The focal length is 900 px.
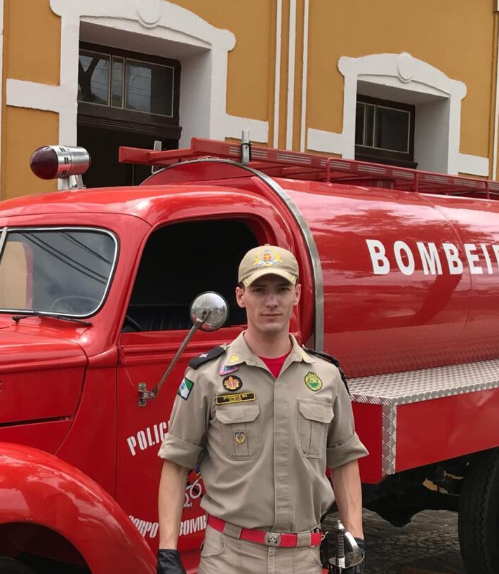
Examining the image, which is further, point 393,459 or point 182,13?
point 182,13

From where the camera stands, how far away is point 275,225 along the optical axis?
415 centimetres

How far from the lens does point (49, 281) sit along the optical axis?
369 cm

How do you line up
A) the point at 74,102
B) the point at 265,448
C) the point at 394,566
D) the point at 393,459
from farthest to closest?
the point at 74,102, the point at 394,566, the point at 393,459, the point at 265,448

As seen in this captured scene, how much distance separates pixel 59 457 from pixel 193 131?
19.2 ft

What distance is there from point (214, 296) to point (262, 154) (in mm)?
1667

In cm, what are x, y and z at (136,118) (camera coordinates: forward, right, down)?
(856, -108, -161)

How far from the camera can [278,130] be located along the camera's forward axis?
8974mm

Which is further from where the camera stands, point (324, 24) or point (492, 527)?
point (324, 24)

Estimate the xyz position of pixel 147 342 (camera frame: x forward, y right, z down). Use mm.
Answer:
(3541, -403, 217)

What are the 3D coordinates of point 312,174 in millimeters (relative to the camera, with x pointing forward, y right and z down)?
(5137, 361, -644)

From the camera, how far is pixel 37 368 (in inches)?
125

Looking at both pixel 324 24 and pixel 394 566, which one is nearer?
pixel 394 566

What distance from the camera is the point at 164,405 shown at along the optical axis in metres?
3.58

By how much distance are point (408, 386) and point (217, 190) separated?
132 cm

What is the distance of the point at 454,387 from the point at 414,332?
0.52 m

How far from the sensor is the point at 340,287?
4342mm

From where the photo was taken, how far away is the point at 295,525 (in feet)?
8.44

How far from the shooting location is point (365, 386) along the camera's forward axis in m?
4.29

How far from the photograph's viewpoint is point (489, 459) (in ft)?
16.6

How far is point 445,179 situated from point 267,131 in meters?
3.45

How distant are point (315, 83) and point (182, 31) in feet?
5.44

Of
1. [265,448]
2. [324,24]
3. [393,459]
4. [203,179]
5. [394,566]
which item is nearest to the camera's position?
[265,448]
